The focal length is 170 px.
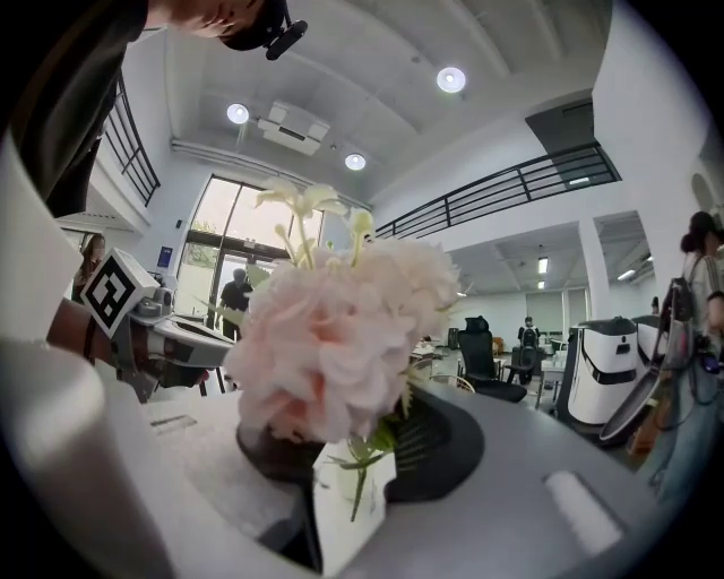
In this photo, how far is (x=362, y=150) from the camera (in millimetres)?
4245

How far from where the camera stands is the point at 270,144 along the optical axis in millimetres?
3617

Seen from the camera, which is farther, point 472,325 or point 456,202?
point 456,202

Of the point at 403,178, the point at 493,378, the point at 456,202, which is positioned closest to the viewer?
the point at 493,378

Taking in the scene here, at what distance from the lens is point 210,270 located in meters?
3.456

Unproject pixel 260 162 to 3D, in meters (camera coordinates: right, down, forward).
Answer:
(-2.707, -3.372, 3.492)

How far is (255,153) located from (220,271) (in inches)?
130.35

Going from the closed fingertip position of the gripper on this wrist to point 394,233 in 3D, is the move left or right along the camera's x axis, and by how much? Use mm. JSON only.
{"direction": "right", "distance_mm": 823}

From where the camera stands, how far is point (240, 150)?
3.166 m

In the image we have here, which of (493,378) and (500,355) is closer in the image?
(493,378)

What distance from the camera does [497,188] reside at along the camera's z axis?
7.621 feet

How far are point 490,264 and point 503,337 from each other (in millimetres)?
3695

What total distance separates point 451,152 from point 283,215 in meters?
4.784

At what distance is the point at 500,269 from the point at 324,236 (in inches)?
198.15

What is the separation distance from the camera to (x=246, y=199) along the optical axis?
3.888 m

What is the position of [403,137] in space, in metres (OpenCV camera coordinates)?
(1.090, -4.164, 3.688)

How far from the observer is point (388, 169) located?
4.642 m

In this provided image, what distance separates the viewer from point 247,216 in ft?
12.902

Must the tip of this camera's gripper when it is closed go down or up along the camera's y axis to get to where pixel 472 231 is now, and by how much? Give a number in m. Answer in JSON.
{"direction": "up", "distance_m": 1.054}

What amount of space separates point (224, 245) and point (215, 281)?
0.923 metres

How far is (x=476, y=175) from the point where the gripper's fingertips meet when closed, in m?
4.127

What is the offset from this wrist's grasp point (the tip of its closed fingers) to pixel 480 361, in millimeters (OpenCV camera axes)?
(1232, 698, 1406)

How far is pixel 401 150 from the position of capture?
4134mm

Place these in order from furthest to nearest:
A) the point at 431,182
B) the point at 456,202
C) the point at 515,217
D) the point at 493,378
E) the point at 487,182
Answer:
the point at 431,182 → the point at 456,202 → the point at 487,182 → the point at 515,217 → the point at 493,378

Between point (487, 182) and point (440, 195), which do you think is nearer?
point (487, 182)

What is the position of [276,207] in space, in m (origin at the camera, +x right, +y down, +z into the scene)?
(-2.546, -2.420, 4.428)

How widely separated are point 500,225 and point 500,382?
2.243m
